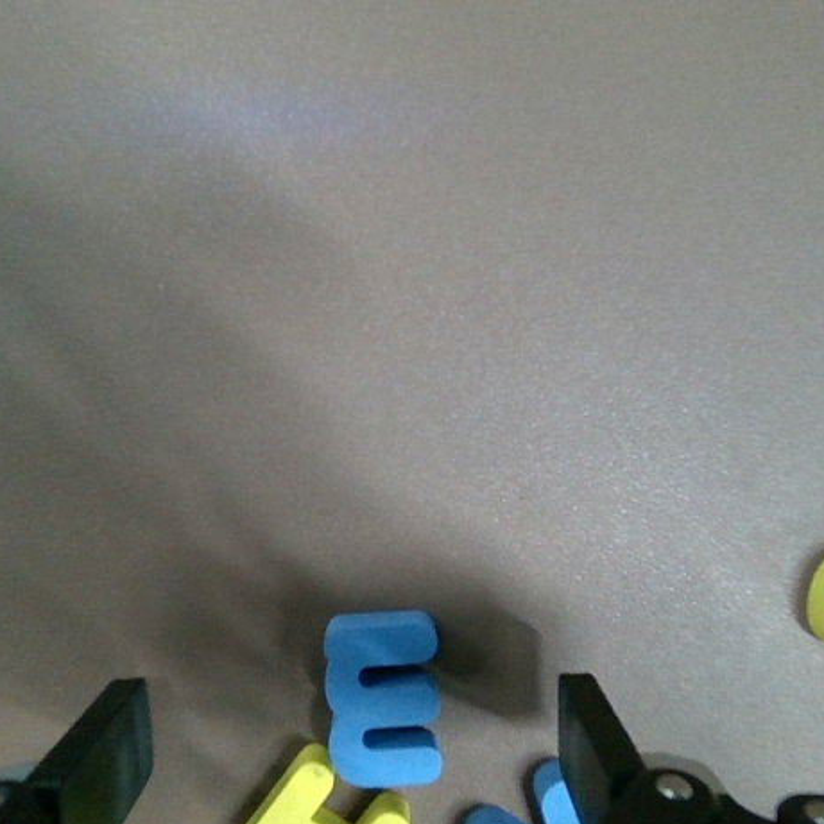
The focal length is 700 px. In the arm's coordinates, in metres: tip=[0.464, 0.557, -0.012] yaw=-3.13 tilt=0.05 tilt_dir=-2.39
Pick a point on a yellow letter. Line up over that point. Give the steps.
Yellow letter: at (321, 821)
Where the gripper would land: (355, 684)
Gap right in the image: about -0.007 m
Gap up in the image: about -0.023 m
Image right, in the arm's axes = (cos(yaw), sin(yaw)) = (cos(-3.13), sin(-3.13)) = (-1.000, -0.012)
Image up, in the arm's axes = (-sin(yaw), cos(yaw)) = (0.012, -1.000)
Move = gap right * image right + gap up * image up = -0.007 * (-1.000, -0.012) + (-0.023) * (0.012, -1.000) = (0.007, 0.023) m
New position = tip + move = (0.464, 0.557) + (0.007, 0.023) = (0.471, 0.580) m
Distance to move = sqrt(0.007^2 + 0.023^2) = 0.024 m
Lined up before moving (within 0.02 m)? 0.024 >= 0.02, so no
